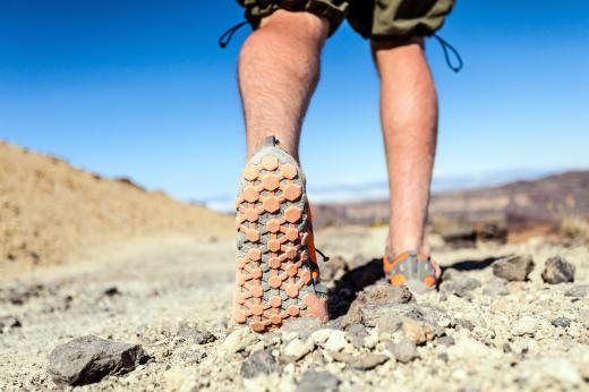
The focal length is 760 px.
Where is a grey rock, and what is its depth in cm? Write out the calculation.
Position in the image: (93, 360)
Edge pixels: (49, 366), (146, 354)
Apparent span = sqrt((146 - 49)^2 + (366 - 354)^2) = 98 px
Real span: about 13.3 cm
Depth = focal length * real span / apparent span = 760 * 13.3 / 98 = 103.1 cm
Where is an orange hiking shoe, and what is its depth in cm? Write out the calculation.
Position in the image: (274, 245)
Edge pixels: (270, 138), (279, 326)
Apparent span = sqrt((279 - 270)^2 + (326 - 138)^2) = 188 px
Real span: about 26.6 cm
Depth = focal length * real span / apparent span = 760 * 26.6 / 188 = 107.5 cm
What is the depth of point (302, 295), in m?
1.093
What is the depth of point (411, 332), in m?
0.968
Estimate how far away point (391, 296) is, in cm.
118.3
